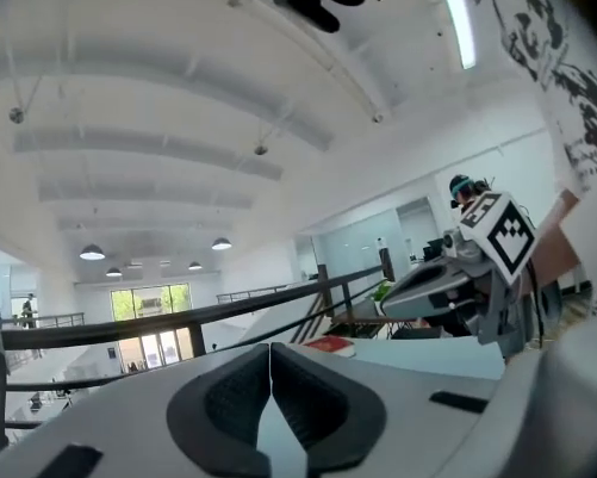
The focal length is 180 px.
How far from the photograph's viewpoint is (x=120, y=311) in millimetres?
3434

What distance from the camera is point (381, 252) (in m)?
3.060

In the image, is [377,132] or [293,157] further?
[293,157]

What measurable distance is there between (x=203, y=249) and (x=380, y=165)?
5.810 metres

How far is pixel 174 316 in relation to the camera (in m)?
0.625

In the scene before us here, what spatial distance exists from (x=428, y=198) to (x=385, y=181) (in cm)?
228.4

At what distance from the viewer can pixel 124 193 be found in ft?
9.491

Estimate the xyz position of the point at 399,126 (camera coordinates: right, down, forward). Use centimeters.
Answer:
(197.4, -215.1, 304.6)

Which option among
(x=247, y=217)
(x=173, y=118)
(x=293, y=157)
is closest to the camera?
(x=173, y=118)

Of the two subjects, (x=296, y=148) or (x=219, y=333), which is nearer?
(x=296, y=148)

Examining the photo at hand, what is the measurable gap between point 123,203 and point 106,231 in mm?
1272

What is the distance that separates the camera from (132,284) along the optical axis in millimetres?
3985

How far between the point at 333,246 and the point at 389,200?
7.146 feet

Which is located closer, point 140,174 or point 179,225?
point 140,174

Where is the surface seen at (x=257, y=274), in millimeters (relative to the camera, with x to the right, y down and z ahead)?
(-1229, 1090, 5297)

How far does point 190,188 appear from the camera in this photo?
3.959 meters

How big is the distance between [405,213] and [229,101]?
5111mm

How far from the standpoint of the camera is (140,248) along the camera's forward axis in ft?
14.017

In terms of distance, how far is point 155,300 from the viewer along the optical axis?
162.43 inches

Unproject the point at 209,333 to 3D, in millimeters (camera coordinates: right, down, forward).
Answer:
(-2709, 2903, 4616)

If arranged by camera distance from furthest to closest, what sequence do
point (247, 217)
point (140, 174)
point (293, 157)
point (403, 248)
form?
point (247, 217) → point (403, 248) → point (293, 157) → point (140, 174)

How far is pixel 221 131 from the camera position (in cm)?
291.5

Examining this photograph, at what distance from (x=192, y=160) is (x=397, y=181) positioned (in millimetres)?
3904
